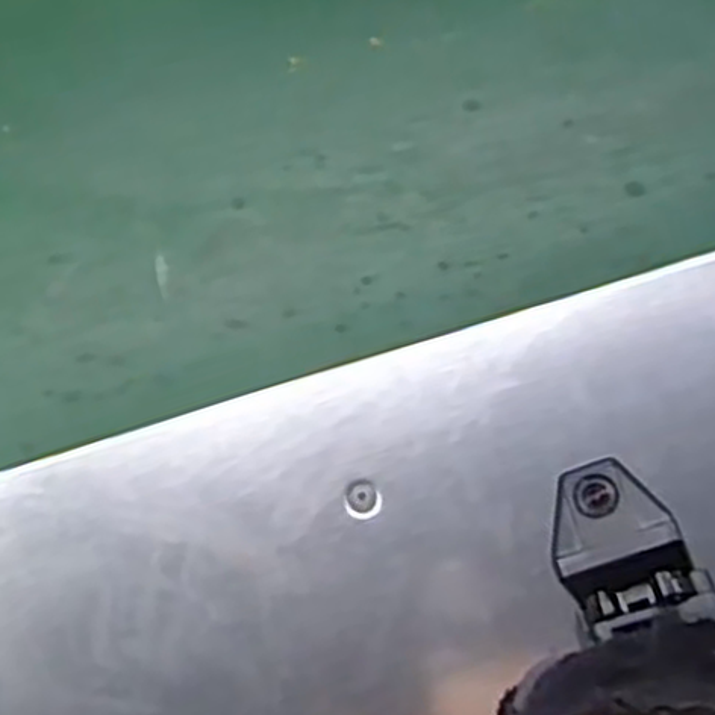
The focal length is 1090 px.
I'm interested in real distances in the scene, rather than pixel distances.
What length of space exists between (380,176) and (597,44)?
13.5 cm

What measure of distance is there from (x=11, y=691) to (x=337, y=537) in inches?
5.69

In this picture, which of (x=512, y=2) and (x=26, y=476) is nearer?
(x=26, y=476)

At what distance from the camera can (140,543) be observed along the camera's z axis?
0.454 meters

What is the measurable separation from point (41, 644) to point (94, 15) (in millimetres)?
317

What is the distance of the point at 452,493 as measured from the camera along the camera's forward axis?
464 mm

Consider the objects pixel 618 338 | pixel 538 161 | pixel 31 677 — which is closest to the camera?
pixel 31 677

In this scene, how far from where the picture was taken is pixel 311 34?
1.804 feet

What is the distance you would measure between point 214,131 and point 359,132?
72mm

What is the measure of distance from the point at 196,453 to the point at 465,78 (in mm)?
236

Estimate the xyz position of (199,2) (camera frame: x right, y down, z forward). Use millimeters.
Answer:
(-82, -184, 556)

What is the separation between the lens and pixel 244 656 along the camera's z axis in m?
0.444

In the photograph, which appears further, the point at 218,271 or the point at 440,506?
the point at 218,271

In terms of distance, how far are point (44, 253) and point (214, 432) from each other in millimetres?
130

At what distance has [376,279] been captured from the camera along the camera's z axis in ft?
1.704

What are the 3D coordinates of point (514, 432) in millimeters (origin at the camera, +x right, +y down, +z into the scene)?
(68, 32, 475)

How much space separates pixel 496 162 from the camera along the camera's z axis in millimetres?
535

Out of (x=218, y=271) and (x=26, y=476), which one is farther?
(x=218, y=271)

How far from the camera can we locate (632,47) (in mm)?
557

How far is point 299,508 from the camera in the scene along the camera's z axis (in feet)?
1.511

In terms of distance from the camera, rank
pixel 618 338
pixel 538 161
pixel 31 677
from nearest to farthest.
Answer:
pixel 31 677 < pixel 618 338 < pixel 538 161

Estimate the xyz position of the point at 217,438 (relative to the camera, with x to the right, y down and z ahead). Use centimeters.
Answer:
(-6.0, 3.5, 46.6)

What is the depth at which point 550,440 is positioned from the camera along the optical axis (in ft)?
1.557
